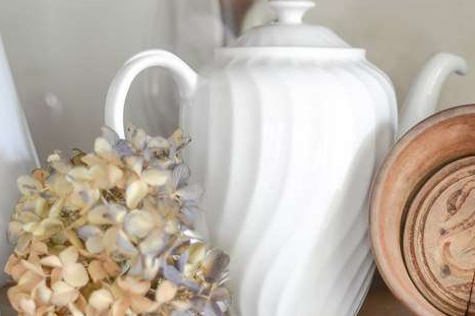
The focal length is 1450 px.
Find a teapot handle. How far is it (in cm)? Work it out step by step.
Position in the image: (137, 68)
Opposite edges: (105, 106), (182, 61)
Size in pixels = sqrt((182 - 105)^2 + (106 - 61)^2) = 89 px
Real size ≈ 5.1 cm
Depth = focal length * real size / size in pixels = 1450 * 5.1 / 89 = 83.1 cm
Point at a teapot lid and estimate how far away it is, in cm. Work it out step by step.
Position in the image: (290, 27)
Opposite edges: (240, 36), (349, 46)
Size in pixels = sqrt((349 - 240)^2 + (46 - 36)^2) = 109 px
Real size ≈ 6.4 cm
Depth = focal length * real size / size in pixels = 1450 * 6.4 / 109 = 85.1 cm
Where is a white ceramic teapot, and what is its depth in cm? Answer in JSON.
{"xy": [291, 163], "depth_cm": 79.9}
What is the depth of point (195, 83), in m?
0.835
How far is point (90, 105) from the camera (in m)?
1.000
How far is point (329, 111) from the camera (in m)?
0.800
